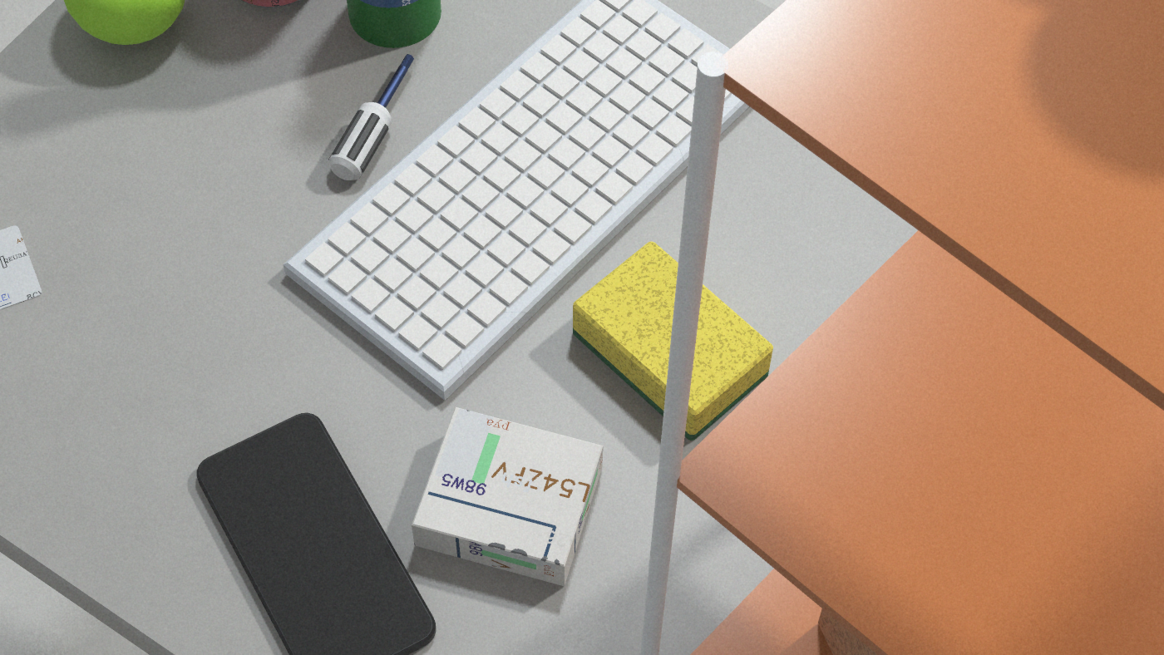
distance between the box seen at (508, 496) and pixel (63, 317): 11.6 inches
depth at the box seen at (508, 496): 43.2 inches
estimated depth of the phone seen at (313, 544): 43.4 inches
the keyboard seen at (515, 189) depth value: 47.8 inches
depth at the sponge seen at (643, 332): 45.0 inches
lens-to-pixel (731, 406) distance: 45.4 inches
